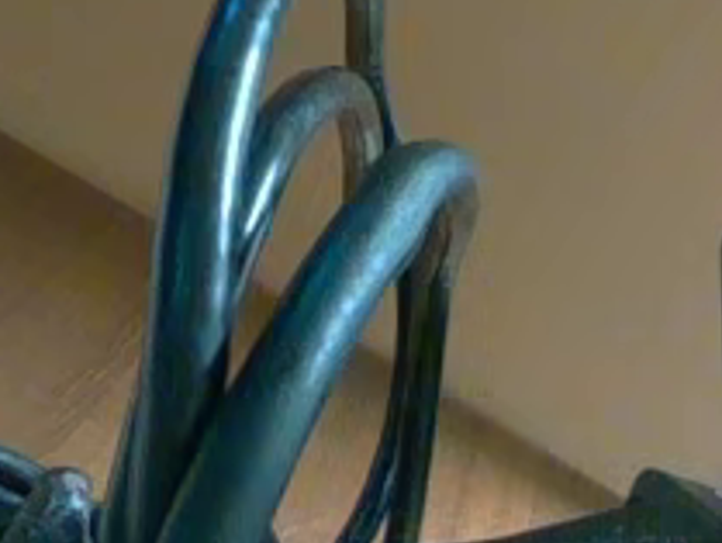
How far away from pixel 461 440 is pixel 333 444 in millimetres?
119

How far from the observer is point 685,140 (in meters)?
0.79

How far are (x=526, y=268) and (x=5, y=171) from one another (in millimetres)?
412

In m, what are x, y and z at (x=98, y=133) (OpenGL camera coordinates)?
(-0.217, 0.113, -0.901)

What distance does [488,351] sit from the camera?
0.89 meters

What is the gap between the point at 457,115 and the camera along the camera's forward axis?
32.21 inches

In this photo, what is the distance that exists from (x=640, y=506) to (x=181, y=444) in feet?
0.58

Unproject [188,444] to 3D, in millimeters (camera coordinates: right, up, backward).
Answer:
(-13, -13, -84)

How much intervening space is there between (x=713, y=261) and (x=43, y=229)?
1.569ft

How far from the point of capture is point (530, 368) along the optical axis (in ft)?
2.91

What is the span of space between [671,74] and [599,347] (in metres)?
0.21

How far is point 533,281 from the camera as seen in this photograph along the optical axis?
85.7cm

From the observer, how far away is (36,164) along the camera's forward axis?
90.9 centimetres

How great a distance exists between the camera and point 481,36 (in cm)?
78.9

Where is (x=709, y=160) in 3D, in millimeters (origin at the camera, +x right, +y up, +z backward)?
(226, 76, -787)

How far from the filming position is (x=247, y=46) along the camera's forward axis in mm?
96

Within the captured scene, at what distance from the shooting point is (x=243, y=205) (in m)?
0.09
